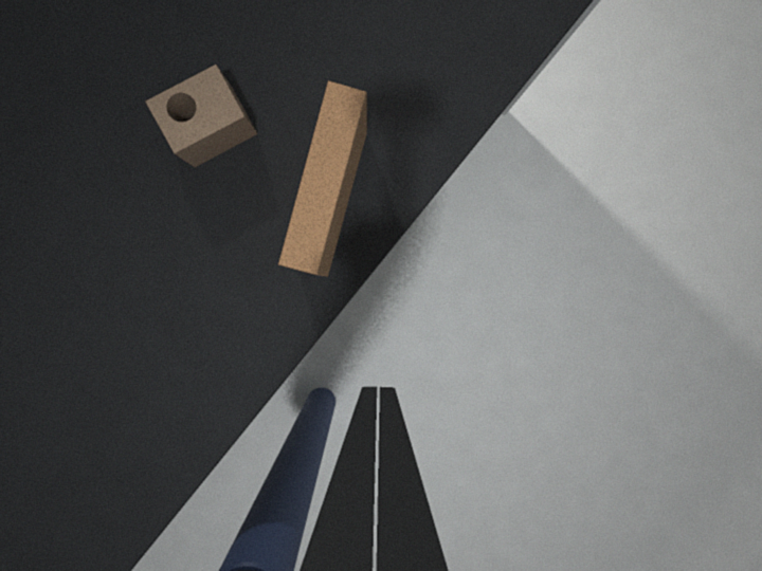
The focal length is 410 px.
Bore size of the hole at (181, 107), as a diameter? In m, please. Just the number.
0.031

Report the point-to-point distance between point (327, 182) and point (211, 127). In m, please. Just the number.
0.157

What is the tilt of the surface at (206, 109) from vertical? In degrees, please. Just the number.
90

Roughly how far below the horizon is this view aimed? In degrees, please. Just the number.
88

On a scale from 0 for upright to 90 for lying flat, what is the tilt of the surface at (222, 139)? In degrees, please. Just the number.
0

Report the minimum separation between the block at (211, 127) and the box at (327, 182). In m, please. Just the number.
0.088

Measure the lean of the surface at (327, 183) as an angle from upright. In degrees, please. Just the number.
90

